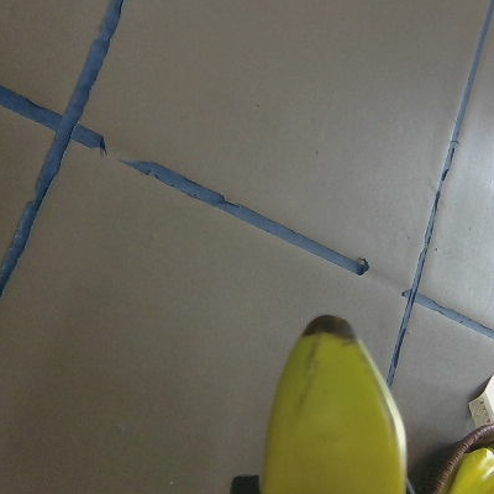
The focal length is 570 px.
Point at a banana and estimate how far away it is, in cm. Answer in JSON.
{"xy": [335, 442], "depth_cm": 13.4}
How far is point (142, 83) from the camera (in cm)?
36.7
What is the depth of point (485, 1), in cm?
65.3
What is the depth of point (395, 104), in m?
0.551
